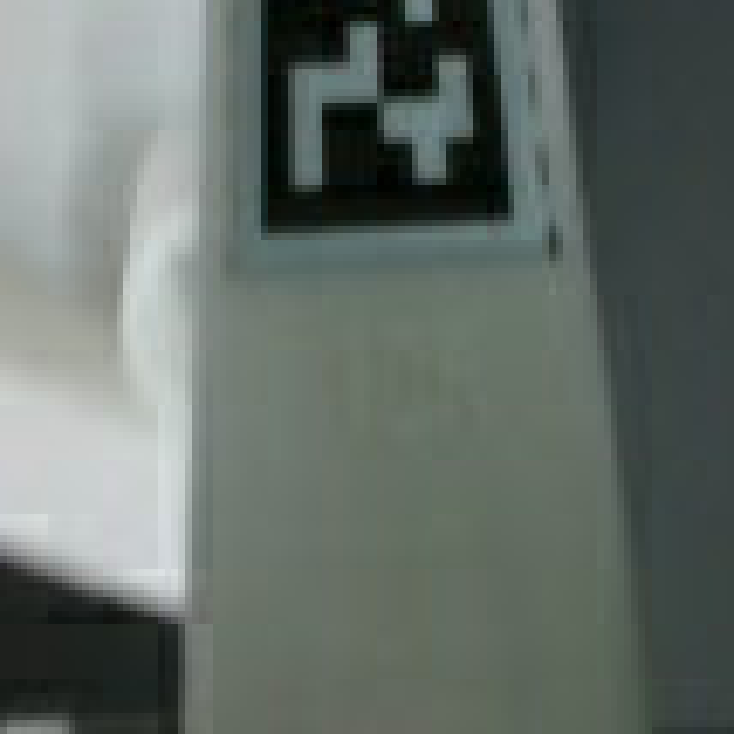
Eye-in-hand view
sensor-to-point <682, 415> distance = 27.7 cm
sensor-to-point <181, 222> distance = 20.9 cm
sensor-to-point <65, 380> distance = 23.0 cm
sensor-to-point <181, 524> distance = 24.2 cm
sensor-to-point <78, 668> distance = 29.0 cm
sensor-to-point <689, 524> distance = 28.8 cm
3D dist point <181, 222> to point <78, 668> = 10.9 cm
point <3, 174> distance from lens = 23.6 cm
